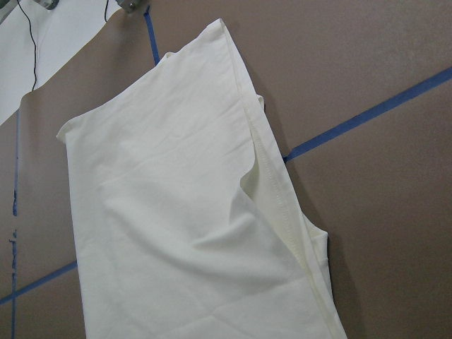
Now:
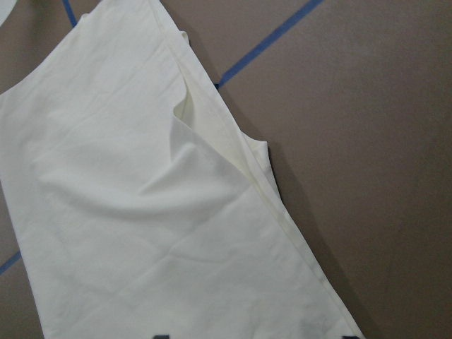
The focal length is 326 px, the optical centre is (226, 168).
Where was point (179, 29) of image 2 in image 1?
[257, 92]
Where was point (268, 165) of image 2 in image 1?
[325, 259]
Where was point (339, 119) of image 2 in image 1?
[408, 230]
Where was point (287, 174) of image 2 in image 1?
[343, 271]
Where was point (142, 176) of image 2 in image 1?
[198, 229]
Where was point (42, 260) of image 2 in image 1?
[96, 281]
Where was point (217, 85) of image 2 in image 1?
[285, 158]
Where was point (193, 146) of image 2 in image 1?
[252, 218]
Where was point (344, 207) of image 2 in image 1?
[398, 324]
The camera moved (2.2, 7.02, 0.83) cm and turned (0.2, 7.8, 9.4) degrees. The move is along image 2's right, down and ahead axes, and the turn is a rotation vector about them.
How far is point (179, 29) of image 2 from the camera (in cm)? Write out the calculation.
In image 1: (257, 92)
Lens distortion: small
Without the rotation = (257, 92) rotated by (-0.2, -7.8, -9.4) degrees = (200, 93)
Shift in y = 93 − 29 = 64 px
Pixels from centre = 93 − 168 = -75 px
Depth = (focal length × move down − pixels from centre × move ahead) / shift = (326 × 7.02 − (-75) × 0.83) / 64 = (2288.52 − (-62.25)) / 64 = 2350.77 / 64 = 36.7 cm
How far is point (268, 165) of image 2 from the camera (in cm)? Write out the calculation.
In image 1: (325, 259)
Lens distortion: small
Without the rotation = (325, 259) rotated by (-0.2, -7.8, -9.4) degrees = (291, 244)
Shift in y = 244 − 165 = 79 px
Pixels from centre = 244 − 168 = 76 px
Depth = (focal length × move down − pixels from centre × move ahead) / shift = (326 × 7.02 − 76 × 0.83) / 79 = (2288.52 − 63.08) / 79 = 2225.44 / 79 = 28.2 cm
